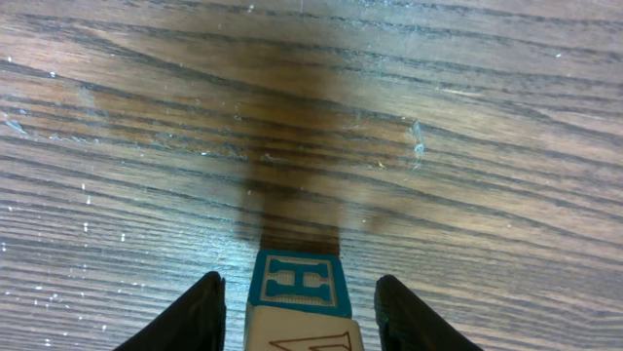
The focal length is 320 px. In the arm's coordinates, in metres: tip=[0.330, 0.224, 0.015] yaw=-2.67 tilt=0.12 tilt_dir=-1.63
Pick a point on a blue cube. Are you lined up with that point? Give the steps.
Blue cube: at (297, 282)
Going straight down, the gripper lands at: (308, 290)
Offset right in the image ≈ -0.003 m
Offset up in the image ≈ 0.000 m
Image right, in the arm's axes = (cos(yaw), sin(yaw)) = (cos(-2.67), sin(-2.67)) = (-0.891, -0.454)
Image up, in the arm's axes = (-sin(yaw), cos(yaw)) = (0.454, -0.891)
Move = offset right * image right + offset up * image up = -0.003 * (-0.891, -0.454) + 0.000 * (0.454, -0.891) = (0.003, 0.001) m
New position = tip + move = (0.330, 0.224) + (0.003, 0.001) = (0.333, 0.225) m
Length of the move = sqrt(0.003^2 + 0.001^2) = 0.003 m
Lined up (within 0.02 m)? 0.003 < 0.02, so yes
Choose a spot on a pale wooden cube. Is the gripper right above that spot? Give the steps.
Pale wooden cube: at (284, 330)
Going straight down, the gripper lands at: (308, 290)
Offset right in the image ≈ -0.007 m
Offset up in the image ≈ 0.000 m
Image right, in the arm's axes = (cos(yaw), sin(yaw)) = (cos(-2.67), sin(-2.67)) = (-0.891, -0.454)
Image up, in the arm's axes = (-sin(yaw), cos(yaw)) = (0.454, -0.891)
Move = offset right * image right + offset up * image up = -0.007 * (-0.891, -0.454) + 0.000 * (0.454, -0.891) = (0.006, 0.003) m
New position = tip + move = (0.330, 0.224) + (0.006, 0.003) = (0.336, 0.227) m
Length of the move = sqrt(0.006^2 + 0.003^2) = 0.007 m
Lined up (within 0.02 m)? 0.007 < 0.02, so yes
